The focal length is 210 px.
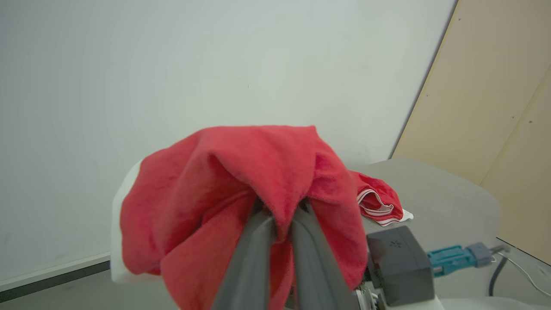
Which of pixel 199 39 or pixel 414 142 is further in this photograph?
pixel 414 142

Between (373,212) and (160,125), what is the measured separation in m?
0.623

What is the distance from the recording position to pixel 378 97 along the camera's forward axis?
1218 millimetres

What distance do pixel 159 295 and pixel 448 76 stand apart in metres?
1.798

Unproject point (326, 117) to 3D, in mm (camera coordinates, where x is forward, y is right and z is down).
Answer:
(1005, 246, -225)

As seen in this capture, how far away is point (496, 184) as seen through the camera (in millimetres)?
1173

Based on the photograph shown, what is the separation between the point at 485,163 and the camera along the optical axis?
1194 millimetres

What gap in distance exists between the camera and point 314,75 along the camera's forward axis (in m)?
0.846

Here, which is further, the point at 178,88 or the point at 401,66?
the point at 401,66

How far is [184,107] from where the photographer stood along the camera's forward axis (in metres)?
0.591

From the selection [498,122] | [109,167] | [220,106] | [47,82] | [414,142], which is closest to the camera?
[47,82]

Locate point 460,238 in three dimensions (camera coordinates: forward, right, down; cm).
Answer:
(53.2, 48.8, 19.6)

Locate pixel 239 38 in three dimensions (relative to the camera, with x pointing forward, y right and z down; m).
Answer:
(0.608, -0.105, -0.372)

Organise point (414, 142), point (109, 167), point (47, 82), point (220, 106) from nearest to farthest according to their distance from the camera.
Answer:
point (47, 82) < point (109, 167) < point (220, 106) < point (414, 142)

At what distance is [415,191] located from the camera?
72.1 centimetres

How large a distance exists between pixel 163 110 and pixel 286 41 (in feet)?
1.513

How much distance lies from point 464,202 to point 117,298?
3.801ft

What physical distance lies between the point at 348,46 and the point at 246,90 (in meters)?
0.523

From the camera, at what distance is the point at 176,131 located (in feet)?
1.986

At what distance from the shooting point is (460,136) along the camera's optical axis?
1.264m

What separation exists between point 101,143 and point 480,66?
1748 mm

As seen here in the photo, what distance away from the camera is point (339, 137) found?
45.23 inches

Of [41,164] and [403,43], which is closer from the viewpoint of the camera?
[41,164]
